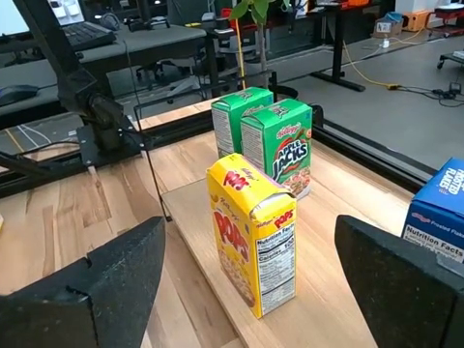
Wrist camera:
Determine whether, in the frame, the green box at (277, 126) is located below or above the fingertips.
above
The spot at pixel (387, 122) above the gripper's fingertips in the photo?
yes
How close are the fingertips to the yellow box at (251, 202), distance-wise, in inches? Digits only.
4.3
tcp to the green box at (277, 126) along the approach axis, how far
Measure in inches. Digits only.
9.2
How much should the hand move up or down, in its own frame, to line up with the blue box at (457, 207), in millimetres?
32 down
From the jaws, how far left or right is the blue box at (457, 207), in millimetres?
132 to the right
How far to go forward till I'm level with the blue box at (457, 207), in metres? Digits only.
0.079
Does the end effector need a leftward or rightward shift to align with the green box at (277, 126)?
right
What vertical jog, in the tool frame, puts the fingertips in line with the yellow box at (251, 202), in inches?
1.5 down
